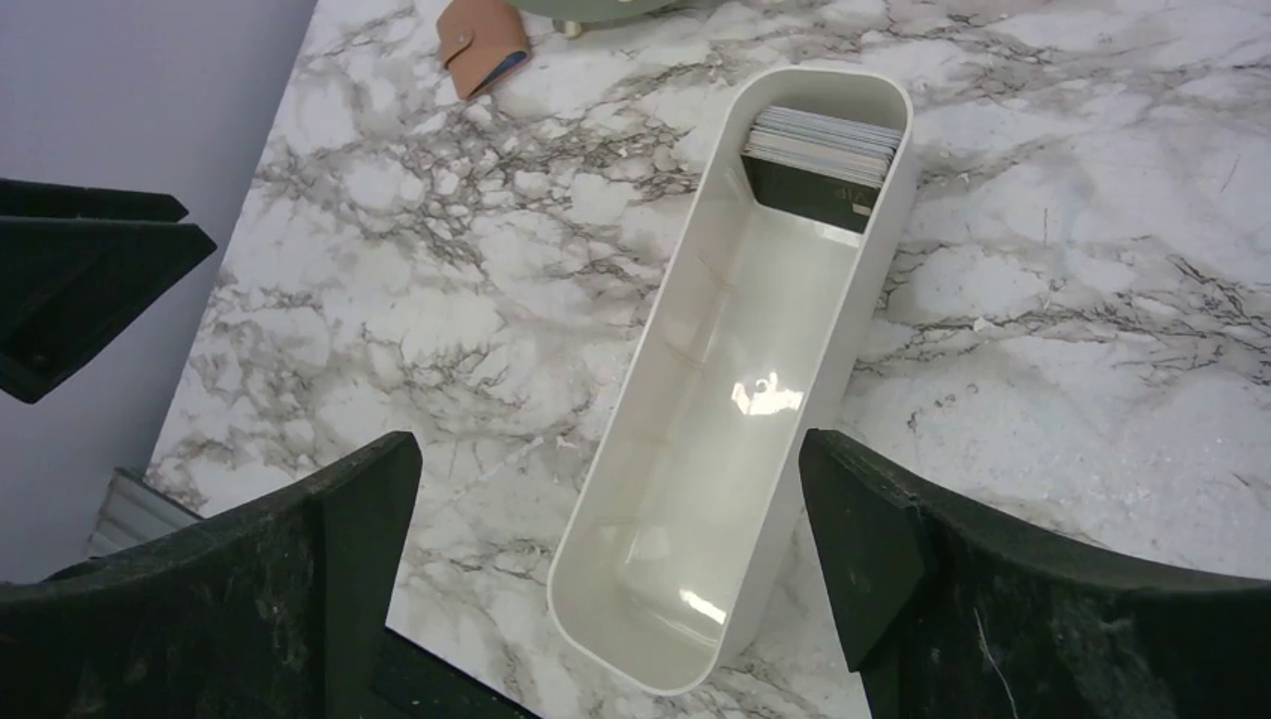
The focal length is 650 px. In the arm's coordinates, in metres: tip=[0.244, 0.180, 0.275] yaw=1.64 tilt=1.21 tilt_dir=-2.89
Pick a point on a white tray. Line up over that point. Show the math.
White tray: at (690, 502)
Spot straight below the gripper: (822, 509)
Error right in the image ≈ -0.082 m
Error up in the image ≈ 0.008 m
Image right, in the arm's axes = (cos(yaw), sin(yaw)) = (cos(1.64), sin(1.64)) = (-0.069, 0.998)
Image up, in the arm's axes = (-sin(yaw), cos(yaw)) = (-0.998, -0.069)
Move = error right · image right + error up · image up = -0.082 · (-0.069, 0.998) + 0.008 · (-0.998, -0.069) = (-0.002, -0.082) m
Target = tip + move = (0.244, 0.180) + (-0.002, -0.082) = (0.242, 0.098) m
Length of the move = √((-0.002)² + (-0.082)²) = 0.082 m
Lined up already (within 0.02 m)? 0.082 ≥ 0.02, so no
